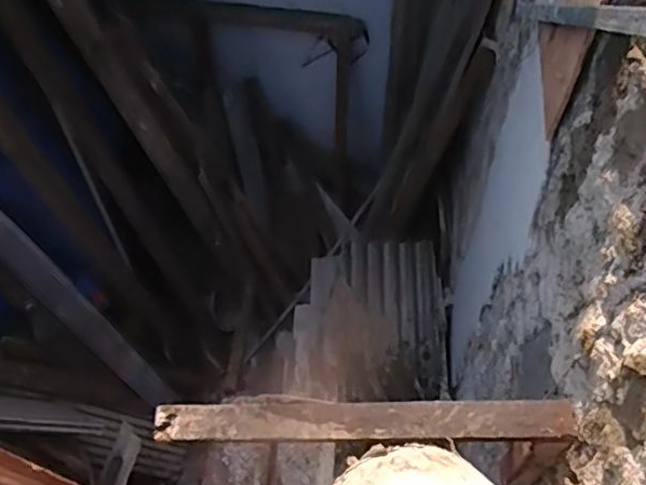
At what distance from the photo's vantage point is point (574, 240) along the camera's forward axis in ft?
3.577

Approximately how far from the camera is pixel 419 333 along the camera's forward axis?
9.042ft

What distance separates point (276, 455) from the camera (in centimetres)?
131.5

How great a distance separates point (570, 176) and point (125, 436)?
7.080 ft

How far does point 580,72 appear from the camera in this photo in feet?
3.556

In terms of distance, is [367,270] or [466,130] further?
[367,270]

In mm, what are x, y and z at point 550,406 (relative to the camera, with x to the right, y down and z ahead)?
(352, 254, 963)

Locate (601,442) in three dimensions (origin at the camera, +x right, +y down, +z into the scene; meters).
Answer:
(0.413, 0.296, 0.916)

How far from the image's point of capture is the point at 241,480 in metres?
1.277

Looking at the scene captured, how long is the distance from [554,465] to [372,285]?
1822 mm

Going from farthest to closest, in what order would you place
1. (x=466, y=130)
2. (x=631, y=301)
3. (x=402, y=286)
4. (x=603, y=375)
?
(x=402, y=286), (x=466, y=130), (x=603, y=375), (x=631, y=301)

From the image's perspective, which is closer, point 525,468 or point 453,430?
point 453,430

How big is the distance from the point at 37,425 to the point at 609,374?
2.166 metres

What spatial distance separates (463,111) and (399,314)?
0.924 meters

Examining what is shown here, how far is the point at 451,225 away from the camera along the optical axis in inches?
107.85

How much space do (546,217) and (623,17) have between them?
562 mm

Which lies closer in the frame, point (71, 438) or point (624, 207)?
point (624, 207)

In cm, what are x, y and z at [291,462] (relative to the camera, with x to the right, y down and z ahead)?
(-6.5, 45.3, 130.2)

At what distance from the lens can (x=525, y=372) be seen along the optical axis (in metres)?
1.417

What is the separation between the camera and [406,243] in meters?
2.861

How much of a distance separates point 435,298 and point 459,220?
355mm

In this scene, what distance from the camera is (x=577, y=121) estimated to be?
1123mm

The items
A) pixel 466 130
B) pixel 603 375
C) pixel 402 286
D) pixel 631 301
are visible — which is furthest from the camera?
pixel 402 286
